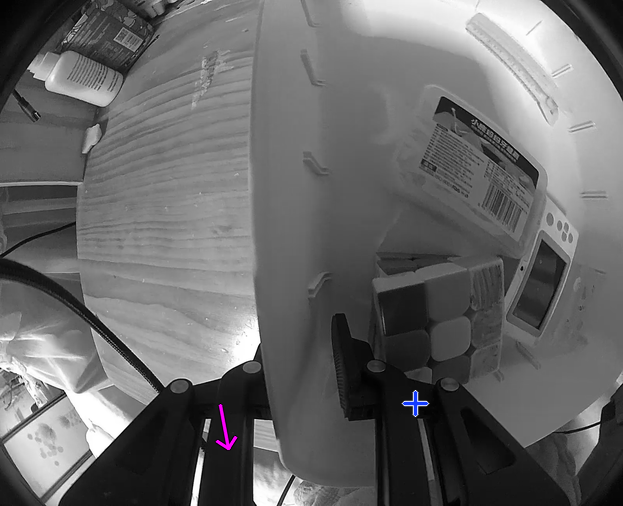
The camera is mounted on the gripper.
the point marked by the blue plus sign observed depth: 64 millimetres
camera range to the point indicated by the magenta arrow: 43 millimetres
